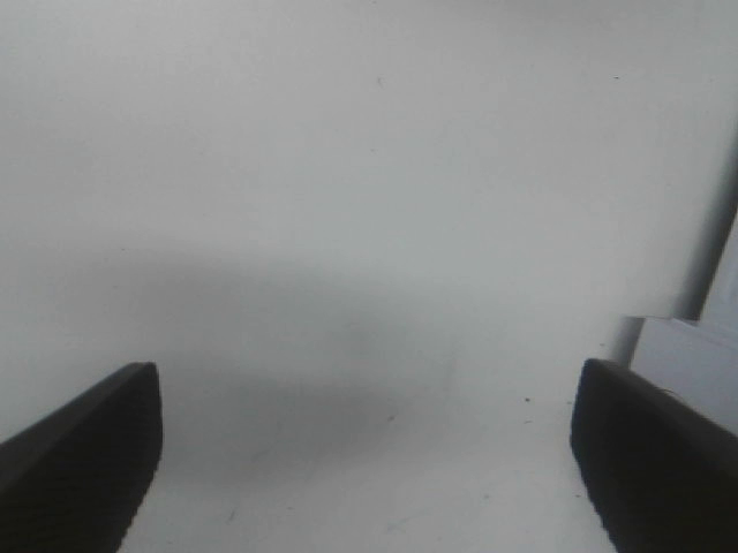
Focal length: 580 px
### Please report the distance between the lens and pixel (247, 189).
roughly 0.230 metres

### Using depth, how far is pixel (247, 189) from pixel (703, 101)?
roughly 0.232 metres

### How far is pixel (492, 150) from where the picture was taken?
roughly 0.261 metres

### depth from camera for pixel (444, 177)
roughly 0.257 metres

